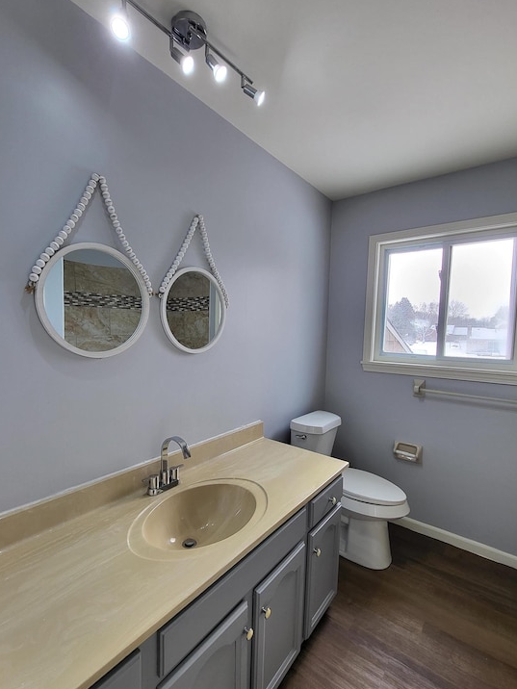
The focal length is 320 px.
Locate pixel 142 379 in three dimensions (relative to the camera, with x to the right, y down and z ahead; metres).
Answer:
(-0.47, 0.15, 1.27)

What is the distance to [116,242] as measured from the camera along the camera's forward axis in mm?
1173

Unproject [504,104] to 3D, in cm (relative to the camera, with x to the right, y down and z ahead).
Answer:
(110, -106, 150)

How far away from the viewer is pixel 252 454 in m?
1.63

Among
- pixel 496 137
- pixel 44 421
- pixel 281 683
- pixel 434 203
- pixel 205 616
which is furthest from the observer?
pixel 434 203

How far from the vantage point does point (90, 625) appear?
0.64m

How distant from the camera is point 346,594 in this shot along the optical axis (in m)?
1.66

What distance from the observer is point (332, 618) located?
1507 mm

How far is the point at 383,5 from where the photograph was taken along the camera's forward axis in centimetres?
108

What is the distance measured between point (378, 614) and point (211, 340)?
1.65 meters

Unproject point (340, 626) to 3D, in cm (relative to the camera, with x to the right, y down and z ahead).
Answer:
(40, 140, 146)

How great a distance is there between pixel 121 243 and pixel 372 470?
2277 mm

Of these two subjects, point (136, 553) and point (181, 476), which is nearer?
point (136, 553)

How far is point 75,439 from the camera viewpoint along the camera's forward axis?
1.06 meters

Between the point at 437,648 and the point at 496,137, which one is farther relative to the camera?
the point at 496,137

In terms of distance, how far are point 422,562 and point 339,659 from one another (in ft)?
2.97

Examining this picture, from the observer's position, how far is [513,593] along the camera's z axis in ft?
5.51

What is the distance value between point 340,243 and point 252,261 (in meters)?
1.08

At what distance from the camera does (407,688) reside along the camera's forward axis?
1197 mm

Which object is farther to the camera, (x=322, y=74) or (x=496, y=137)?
(x=496, y=137)

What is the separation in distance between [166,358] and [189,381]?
0.17m

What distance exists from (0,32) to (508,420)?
276 centimetres

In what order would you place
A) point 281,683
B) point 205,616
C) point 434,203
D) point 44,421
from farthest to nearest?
1. point 434,203
2. point 281,683
3. point 44,421
4. point 205,616
